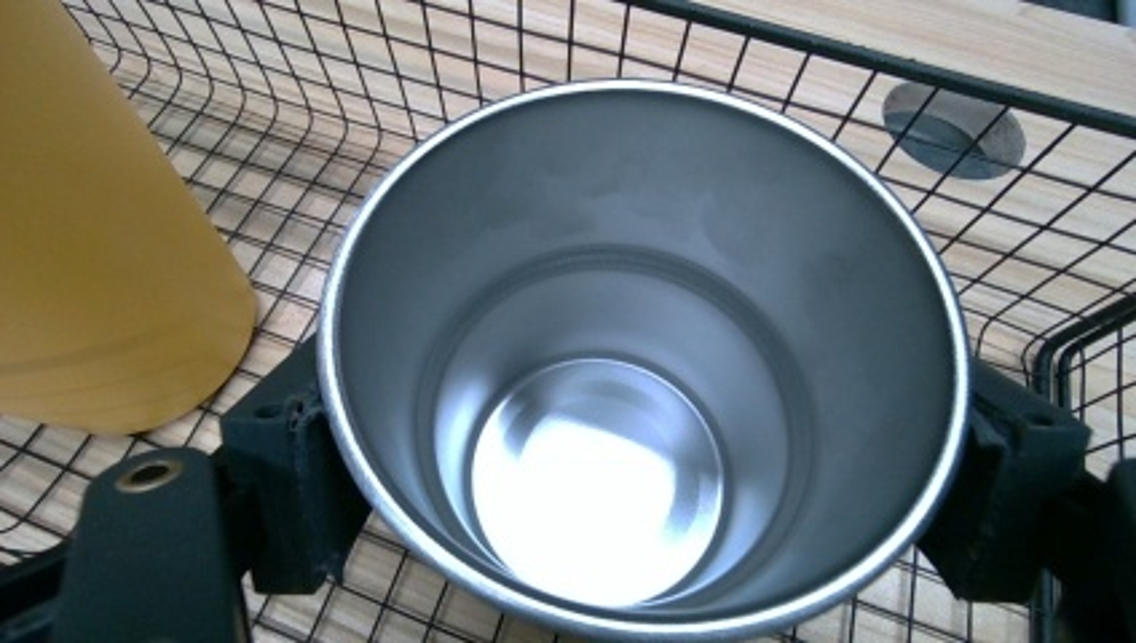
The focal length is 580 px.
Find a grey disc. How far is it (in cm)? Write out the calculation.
Location: (952, 127)
Endpoints: (883, 115), (1023, 153)
Apparent span = √((1023 - 883)² + (153 - 115)²) = 145 px
True span ≈ 4.9 cm
Depth = focal length × true span / apparent span = 580 × 4.9 / 145 = 19.6 cm
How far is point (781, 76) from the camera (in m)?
0.22
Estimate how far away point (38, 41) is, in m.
0.09
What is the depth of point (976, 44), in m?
0.23
